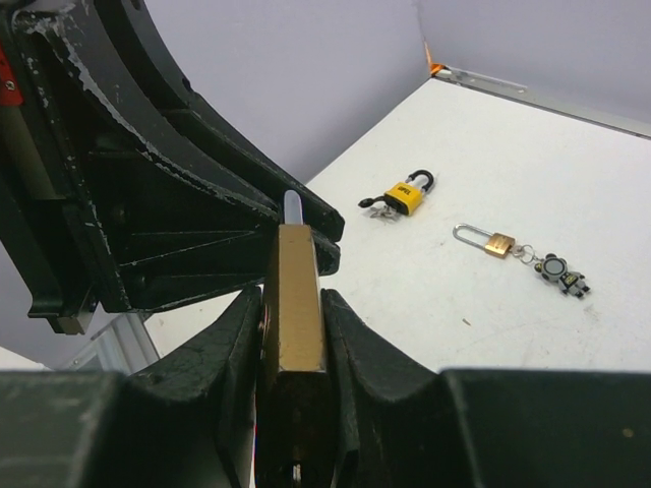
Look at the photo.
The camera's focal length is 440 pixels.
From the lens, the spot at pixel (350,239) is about 69 cm away.
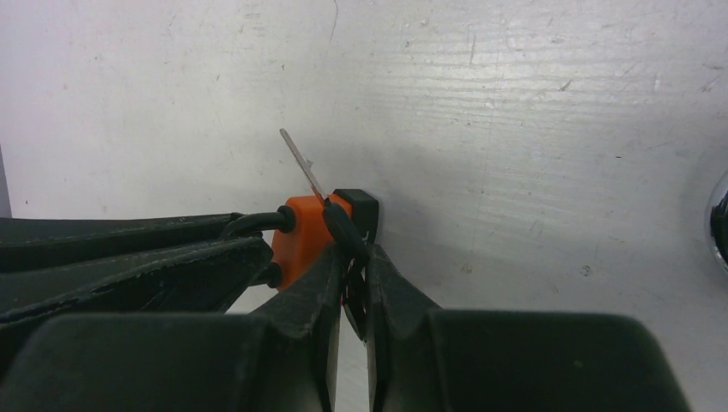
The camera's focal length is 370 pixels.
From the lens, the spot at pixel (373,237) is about 17 cm away.
